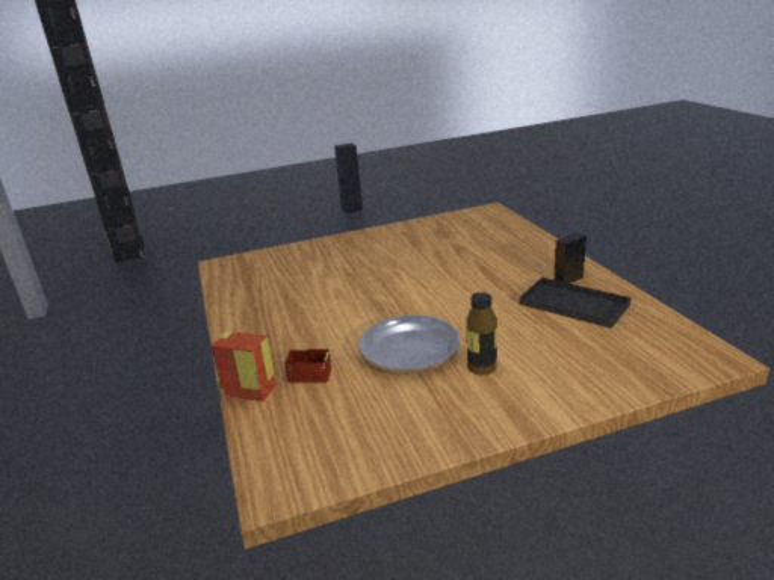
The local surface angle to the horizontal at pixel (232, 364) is 90 degrees.
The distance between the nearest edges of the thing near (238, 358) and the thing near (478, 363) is 29.8 cm.
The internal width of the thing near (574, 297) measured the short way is 8.8 cm.
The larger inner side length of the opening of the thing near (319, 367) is 6.1 cm.
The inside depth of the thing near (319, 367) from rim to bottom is 3.3 cm.
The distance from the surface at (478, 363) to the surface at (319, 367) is 24.1 cm.
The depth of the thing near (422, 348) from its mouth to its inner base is 2.0 cm.
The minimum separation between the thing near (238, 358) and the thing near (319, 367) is 1.8 cm.
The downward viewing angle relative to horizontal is 27 degrees.
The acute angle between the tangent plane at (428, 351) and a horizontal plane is 0 degrees.
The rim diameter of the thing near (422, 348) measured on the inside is 15.8 cm.
